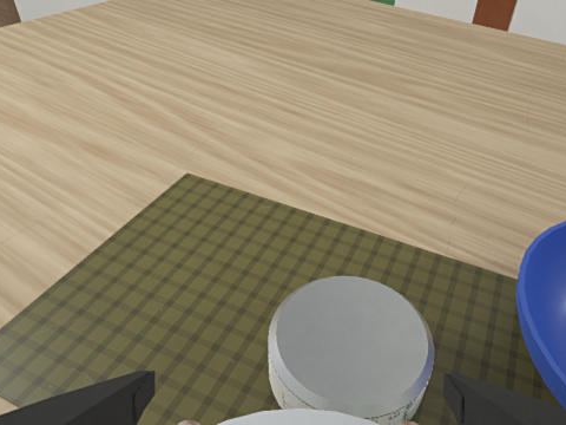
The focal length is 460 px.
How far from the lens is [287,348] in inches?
8.85

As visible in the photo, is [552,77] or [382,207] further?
[552,77]

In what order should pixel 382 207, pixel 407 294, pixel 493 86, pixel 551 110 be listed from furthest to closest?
pixel 493 86 → pixel 551 110 → pixel 382 207 → pixel 407 294

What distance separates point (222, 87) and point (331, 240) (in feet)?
0.908

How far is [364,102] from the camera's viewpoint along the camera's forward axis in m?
0.512

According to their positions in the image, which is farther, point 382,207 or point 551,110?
point 551,110

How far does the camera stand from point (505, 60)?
24.29 inches

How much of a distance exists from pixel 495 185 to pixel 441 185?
4.9cm

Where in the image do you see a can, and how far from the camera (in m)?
[350,351], 0.223 m

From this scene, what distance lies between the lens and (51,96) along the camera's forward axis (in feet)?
1.671

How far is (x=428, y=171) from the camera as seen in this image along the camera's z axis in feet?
1.334

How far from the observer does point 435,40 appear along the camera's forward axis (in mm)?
672

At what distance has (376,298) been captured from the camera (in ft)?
0.816

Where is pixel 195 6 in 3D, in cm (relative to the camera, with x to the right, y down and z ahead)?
(-14.4, -33.9, 76.9)

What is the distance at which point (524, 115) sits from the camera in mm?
494

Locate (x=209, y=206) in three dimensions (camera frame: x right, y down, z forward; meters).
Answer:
(-0.058, -0.005, 0.365)

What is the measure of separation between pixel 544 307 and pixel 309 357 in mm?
151

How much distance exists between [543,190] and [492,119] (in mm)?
128
